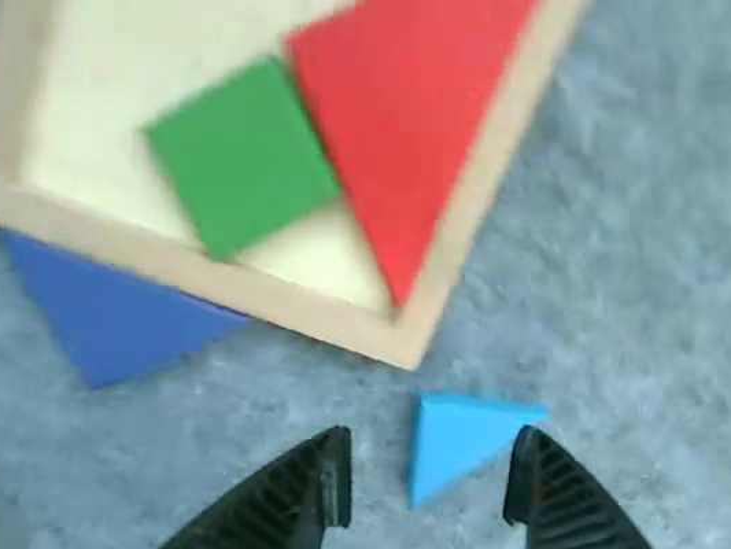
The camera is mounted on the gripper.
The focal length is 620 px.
[request] Setting something down next to the green square but not between the dark blue triangle located at (110, 309) and the green square, which side of the green square should it go, right or left?
[reply] Right
[request] Trimming the image from the top edge downward, which of the light blue triangle located at (460, 433) or the dark blue triangle located at (110, 309) stays visible longer?
[reply] The light blue triangle
[request] Would cropping away the left half of the photo leave the green square in it?
[reply] No
[request] In the camera's view, should the gripper head right or left to get from the red triangle located at (412, 111) to the dark blue triangle located at (110, 309)?
[reply] Left
